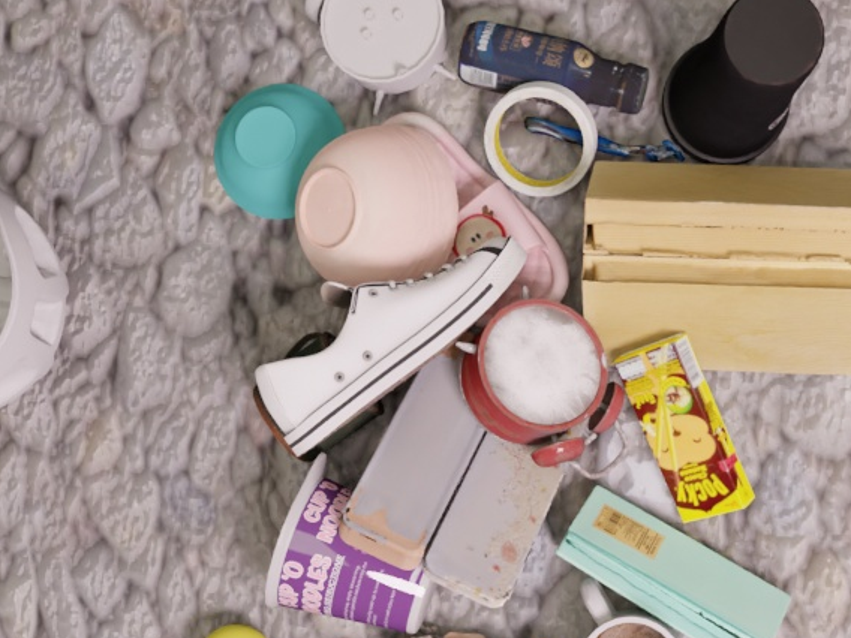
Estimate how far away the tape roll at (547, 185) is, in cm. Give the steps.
Edge pixels: (540, 81), (540, 198)
Actual size across the line of sight ≈ 9.8 cm
Size in pixels = 198 - 81 = 117 px
Focal length ≈ 1370 px
Distance = focal length * actual size / size in pixels = 1370 * 9.8 / 117 = 114.8 cm
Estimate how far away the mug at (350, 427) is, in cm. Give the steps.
Edge pixels: (286, 351), (346, 439)
Actual size across the line of sight ≈ 9.1 cm
Size in pixels = sqrt((346 - 286)^2 + (439 - 351)^2) = 107 px
Distance = focal length * actual size / size in pixels = 1370 * 9.1 / 107 = 116.5 cm
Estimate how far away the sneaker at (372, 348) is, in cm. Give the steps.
Edge pixels: (268, 426), (511, 238)
Actual size across the line of sight ≈ 24.3 cm
Size in pixels = sqrt((511 - 268)^2 + (426 - 238)^2) = 307 px
Distance = focal length * actual size / size in pixels = 1370 * 24.3 / 307 = 108.4 cm
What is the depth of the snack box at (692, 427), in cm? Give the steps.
Edge pixels: (647, 342), (721, 514)
Actual size across the line of sight ≈ 15.2 cm
Size in pixels = sqrt((721 - 647)^2 + (514 - 342)^2) = 187 px
Distance = focal length * actual size / size in pixels = 1370 * 15.2 / 187 = 111.4 cm
